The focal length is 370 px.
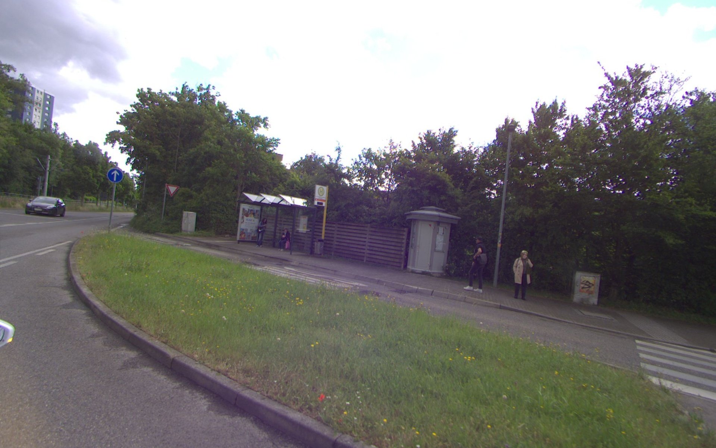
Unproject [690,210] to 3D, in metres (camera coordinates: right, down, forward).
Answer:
(10.13, -0.71, 11.28)

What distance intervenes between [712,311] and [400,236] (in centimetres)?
1203

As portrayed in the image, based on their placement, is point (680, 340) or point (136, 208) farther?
point (136, 208)

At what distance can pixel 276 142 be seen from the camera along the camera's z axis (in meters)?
25.4

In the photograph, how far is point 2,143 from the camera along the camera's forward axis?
187ft

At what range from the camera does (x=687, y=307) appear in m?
14.6

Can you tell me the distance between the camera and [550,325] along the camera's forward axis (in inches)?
358

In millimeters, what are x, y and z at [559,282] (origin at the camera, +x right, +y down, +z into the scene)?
(8543, 1969, 15681)

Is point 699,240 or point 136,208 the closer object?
point 699,240

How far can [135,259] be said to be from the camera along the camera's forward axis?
8613 mm

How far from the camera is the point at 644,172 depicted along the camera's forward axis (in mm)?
11734

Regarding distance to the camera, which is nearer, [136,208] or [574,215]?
[574,215]

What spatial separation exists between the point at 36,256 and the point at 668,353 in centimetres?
1505

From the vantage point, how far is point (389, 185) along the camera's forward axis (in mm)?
19467

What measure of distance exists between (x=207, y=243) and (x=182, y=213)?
6.90 metres

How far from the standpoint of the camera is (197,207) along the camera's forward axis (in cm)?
2502

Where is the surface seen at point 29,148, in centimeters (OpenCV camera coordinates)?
(-6718, -1681, 7494)

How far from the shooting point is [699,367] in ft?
22.3

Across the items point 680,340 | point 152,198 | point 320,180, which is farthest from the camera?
point 152,198

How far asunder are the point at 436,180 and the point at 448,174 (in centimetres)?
86

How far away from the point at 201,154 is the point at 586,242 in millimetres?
28789

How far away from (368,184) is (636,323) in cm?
1215

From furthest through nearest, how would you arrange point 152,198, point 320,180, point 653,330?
1. point 152,198
2. point 320,180
3. point 653,330
